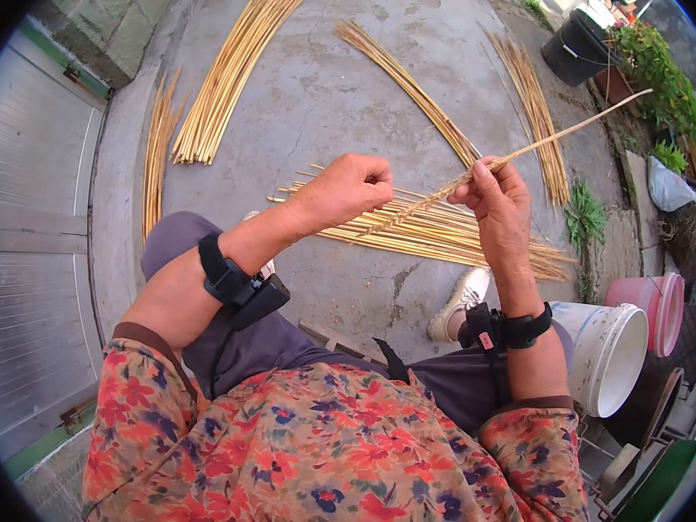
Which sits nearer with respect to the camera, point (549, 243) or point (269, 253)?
point (269, 253)

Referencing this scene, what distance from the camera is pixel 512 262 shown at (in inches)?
9.00

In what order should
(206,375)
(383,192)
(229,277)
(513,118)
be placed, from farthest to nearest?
1. (513,118)
2. (206,375)
3. (383,192)
4. (229,277)

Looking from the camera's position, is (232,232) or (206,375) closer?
(232,232)

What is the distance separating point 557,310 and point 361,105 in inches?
34.37

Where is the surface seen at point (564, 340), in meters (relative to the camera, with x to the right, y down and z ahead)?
(0.310, 0.115, 0.279)

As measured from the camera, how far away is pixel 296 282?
69.4 cm

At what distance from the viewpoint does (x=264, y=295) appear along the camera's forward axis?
25.8 cm

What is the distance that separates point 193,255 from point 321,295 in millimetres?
493

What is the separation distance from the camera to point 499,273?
250 mm

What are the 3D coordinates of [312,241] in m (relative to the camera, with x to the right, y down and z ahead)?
(-0.091, -0.051, 0.692)

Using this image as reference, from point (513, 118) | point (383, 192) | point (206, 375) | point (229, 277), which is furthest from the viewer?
point (513, 118)

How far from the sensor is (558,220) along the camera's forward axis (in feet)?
2.385

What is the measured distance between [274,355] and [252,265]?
0.184 meters

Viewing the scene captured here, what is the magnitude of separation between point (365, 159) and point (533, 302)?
0.748ft

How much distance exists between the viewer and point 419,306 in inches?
27.77

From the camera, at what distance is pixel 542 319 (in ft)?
0.752

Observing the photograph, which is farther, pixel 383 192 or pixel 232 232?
pixel 383 192

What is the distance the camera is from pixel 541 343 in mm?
227

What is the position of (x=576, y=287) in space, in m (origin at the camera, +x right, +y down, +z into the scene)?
(0.872, 0.104, 0.740)

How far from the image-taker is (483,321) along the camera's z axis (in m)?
0.279

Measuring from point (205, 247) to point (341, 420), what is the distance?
0.201 m

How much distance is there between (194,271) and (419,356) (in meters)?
0.656
